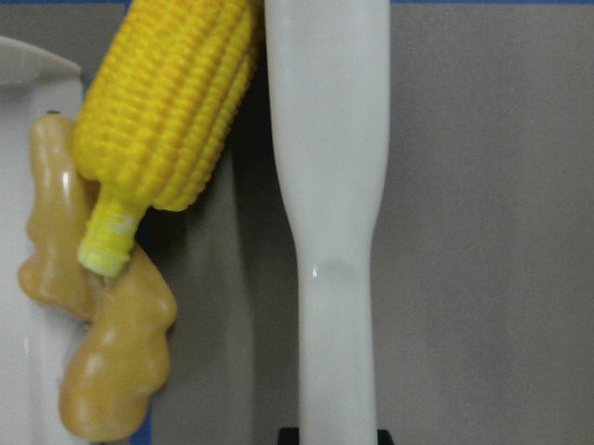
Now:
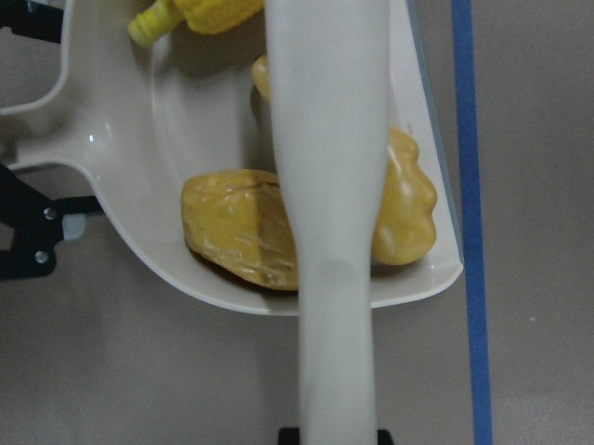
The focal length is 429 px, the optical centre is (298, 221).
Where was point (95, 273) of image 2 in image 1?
out of view
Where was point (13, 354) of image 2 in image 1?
out of view
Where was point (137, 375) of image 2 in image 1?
out of view
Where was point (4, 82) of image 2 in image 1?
out of view
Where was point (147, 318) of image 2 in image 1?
out of view
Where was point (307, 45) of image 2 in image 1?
moved
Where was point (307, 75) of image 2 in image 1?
moved
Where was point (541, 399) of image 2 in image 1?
out of view
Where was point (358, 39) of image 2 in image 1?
moved
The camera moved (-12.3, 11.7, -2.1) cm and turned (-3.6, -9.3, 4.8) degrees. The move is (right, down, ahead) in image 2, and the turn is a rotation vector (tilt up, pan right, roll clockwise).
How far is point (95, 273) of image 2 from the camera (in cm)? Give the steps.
Match in image 1: out of view, so can't triangulate
Depth ≈ 27.5 cm
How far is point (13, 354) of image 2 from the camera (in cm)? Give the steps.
Match in image 1: out of view, so can't triangulate
Depth ≈ 29.1 cm
